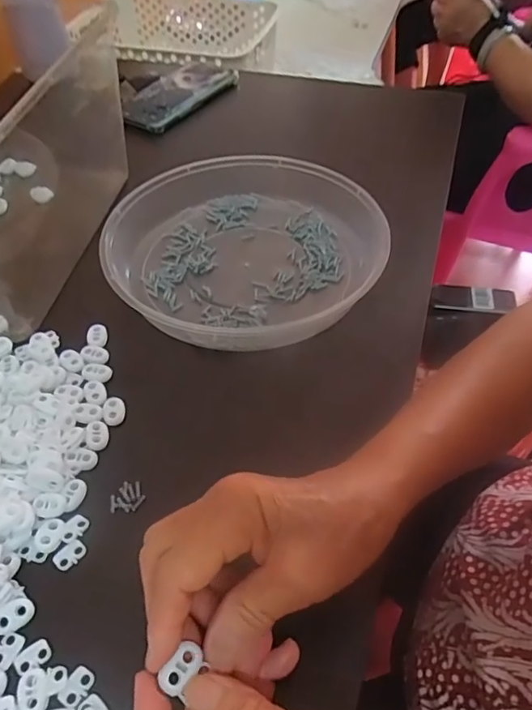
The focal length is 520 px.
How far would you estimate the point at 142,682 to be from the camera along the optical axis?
0.210 m

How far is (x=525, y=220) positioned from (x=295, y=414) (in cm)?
85.4

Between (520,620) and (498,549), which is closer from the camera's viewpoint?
(520,620)

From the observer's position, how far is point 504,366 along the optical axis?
31.7 centimetres

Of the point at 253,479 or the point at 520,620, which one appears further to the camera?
the point at 520,620

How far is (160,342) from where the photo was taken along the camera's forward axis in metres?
0.416

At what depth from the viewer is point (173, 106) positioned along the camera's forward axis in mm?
658

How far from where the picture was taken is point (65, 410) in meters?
0.366

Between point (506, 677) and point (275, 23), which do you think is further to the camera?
point (275, 23)

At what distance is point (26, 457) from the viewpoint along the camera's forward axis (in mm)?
334

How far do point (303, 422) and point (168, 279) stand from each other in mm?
181

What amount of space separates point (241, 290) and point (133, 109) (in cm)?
35.1

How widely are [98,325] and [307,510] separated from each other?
0.274 meters

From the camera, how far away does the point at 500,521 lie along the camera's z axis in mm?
371

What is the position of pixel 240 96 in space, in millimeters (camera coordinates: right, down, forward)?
(-34, -340, 752)

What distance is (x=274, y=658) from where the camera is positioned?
0.241 m

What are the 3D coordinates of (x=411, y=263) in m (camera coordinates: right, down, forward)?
(0.133, -0.078, 0.489)

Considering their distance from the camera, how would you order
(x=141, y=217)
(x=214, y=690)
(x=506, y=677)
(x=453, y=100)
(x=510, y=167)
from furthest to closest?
(x=510, y=167), (x=453, y=100), (x=141, y=217), (x=506, y=677), (x=214, y=690)

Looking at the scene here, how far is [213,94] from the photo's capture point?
0.704 metres

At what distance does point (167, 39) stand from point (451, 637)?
1056 millimetres

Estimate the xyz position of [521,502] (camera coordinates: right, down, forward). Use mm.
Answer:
(192, 114, 382)

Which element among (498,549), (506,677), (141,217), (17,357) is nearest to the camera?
(506,677)
